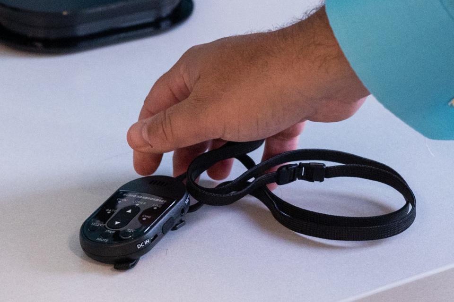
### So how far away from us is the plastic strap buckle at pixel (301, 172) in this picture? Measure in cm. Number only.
56.5

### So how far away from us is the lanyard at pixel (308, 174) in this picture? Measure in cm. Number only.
56.7

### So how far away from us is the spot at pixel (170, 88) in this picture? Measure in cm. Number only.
60.1

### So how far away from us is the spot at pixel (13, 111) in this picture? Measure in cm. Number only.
64.2

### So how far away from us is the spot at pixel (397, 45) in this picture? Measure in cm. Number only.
49.3

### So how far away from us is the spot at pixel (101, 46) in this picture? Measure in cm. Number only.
72.3

